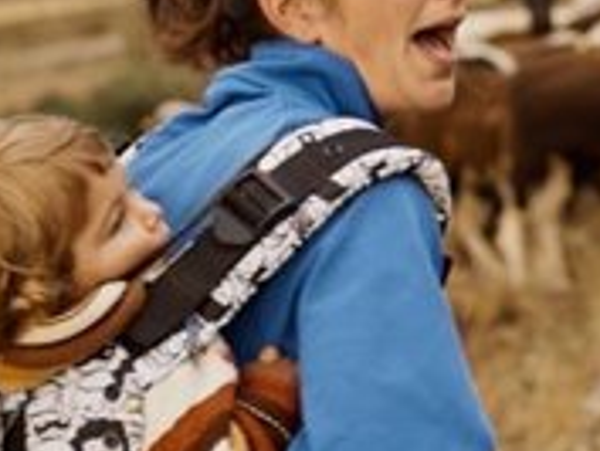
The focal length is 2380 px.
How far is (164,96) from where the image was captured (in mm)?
25975

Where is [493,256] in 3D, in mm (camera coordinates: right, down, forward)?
(958, 151, 11790)

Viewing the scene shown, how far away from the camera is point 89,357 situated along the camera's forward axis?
8.94ft

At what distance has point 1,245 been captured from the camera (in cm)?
268

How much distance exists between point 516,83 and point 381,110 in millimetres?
8394

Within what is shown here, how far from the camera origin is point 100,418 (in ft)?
8.87

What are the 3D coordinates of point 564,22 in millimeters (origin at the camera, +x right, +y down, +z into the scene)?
(1625, -1254, 14582)

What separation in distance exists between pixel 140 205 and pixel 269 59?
0.90ft

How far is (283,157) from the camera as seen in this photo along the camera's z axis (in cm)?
268

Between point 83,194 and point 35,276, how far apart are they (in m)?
0.12

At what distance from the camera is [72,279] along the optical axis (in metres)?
2.71

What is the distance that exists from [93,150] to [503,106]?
28.4 ft

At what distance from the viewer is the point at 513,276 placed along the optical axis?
11343 millimetres

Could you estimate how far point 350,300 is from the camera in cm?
256

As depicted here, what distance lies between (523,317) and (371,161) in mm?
8356

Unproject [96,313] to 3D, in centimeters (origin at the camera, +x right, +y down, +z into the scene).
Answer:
(-22, 10, 268)

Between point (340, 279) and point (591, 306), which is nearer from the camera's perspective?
point (340, 279)

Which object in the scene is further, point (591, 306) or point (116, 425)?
point (591, 306)

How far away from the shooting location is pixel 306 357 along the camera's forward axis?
258cm

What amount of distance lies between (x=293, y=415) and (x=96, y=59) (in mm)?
49734
